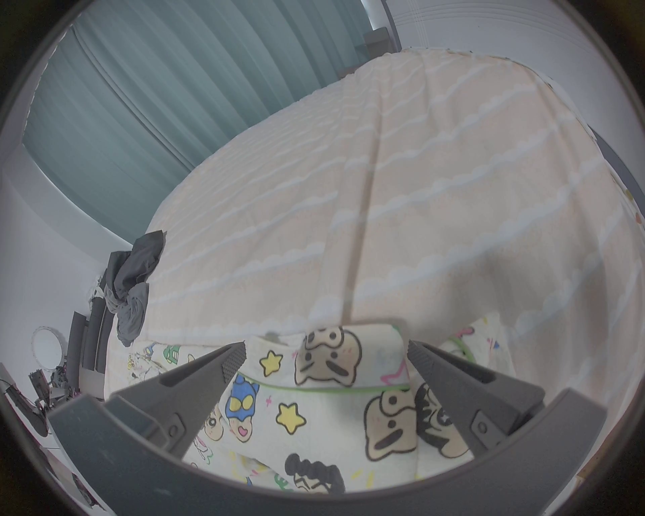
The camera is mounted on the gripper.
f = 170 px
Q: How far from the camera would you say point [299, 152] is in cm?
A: 33.5
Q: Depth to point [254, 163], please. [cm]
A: 42.4
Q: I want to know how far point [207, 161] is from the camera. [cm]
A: 86.3
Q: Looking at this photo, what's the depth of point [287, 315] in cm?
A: 16.5
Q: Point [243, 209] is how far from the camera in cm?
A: 30.7
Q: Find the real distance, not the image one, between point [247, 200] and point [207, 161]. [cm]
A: 91.2
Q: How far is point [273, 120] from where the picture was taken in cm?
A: 67.9
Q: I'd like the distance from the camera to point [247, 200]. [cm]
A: 32.0
